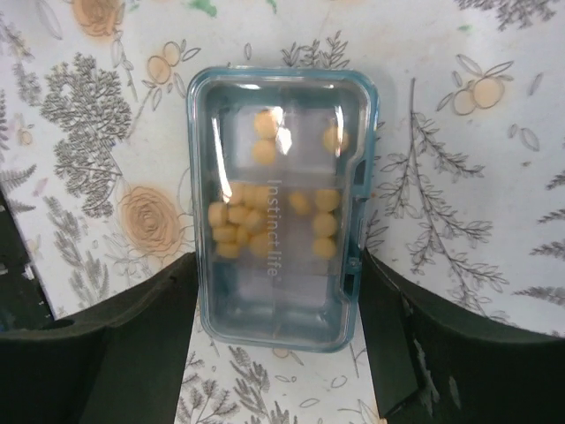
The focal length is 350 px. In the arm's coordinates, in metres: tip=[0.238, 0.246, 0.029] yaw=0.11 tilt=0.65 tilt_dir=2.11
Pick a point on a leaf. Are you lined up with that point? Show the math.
Leaf: pixel (531, 141)
Spot straight below the gripper: (279, 260)
Offset right in the image ~ 0.088 m
Offset up in the image ~ 0.052 m
Image right, in the arm's axes = (cos(yaw), sin(yaw)) = (cos(0.11), sin(0.11)) = (0.994, 0.110)
Image up, in the arm's axes = (-sin(yaw), cos(yaw)) = (-0.110, 0.994)
Move = offset right * image right + offset up * image up = 0.088 * (0.994, 0.110) + 0.052 * (-0.110, 0.994) = (0.082, 0.061) m
New position = tip + move = (0.238, 0.246) + (0.082, 0.061) = (0.320, 0.307) m
Distance to move = sqrt(0.082**2 + 0.061**2) = 0.102 m
Lined up (within 0.02 m)? 0.102 >= 0.02, so no
